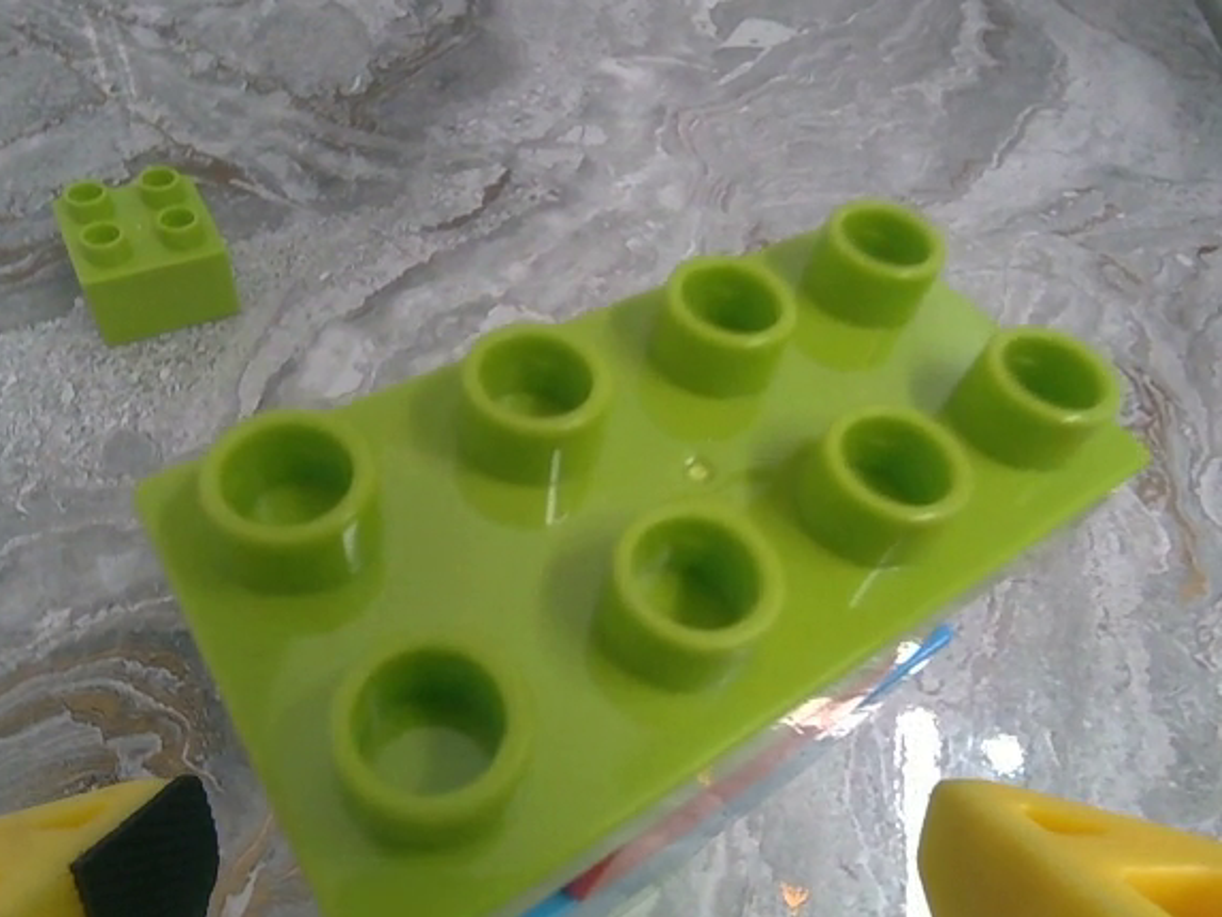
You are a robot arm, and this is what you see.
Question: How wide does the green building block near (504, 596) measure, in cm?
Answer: 2.9 cm

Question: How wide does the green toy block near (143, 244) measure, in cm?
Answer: 3.1 cm

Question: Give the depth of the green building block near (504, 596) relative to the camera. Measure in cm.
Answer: 5.1 cm

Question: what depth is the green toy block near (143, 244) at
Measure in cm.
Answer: 18.7 cm

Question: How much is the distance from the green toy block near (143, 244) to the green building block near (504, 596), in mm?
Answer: 175 mm

